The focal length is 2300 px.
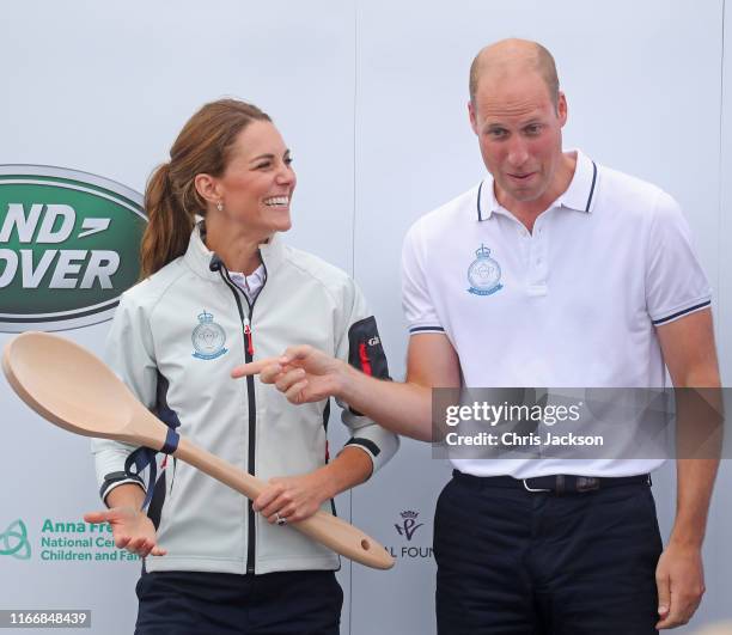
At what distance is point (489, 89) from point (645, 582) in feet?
3.59

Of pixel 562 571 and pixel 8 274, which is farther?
pixel 8 274

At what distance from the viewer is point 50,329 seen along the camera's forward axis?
5.92 m

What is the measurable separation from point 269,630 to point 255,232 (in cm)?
92

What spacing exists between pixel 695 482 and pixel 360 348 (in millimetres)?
869

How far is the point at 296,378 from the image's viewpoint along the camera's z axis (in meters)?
4.64

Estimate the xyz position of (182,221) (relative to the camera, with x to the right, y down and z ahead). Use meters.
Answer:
(-0.44, -0.23, 5.46)

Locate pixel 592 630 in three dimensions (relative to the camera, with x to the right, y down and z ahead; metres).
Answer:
(0.47, 0.64, 4.72)

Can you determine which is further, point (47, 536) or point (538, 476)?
point (47, 536)

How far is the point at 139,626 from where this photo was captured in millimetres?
4910

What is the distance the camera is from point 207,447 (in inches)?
193

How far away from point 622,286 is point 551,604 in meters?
0.69

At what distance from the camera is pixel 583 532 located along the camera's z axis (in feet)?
15.6

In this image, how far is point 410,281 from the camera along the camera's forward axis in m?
5.36

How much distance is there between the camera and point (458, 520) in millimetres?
5000

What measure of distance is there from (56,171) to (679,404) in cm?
183

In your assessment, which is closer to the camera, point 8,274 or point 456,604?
point 456,604

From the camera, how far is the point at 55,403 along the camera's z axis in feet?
15.1

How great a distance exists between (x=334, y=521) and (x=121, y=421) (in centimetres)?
58

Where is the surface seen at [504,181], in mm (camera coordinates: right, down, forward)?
(300, -296, 4988)

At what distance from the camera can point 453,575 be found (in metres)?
4.99
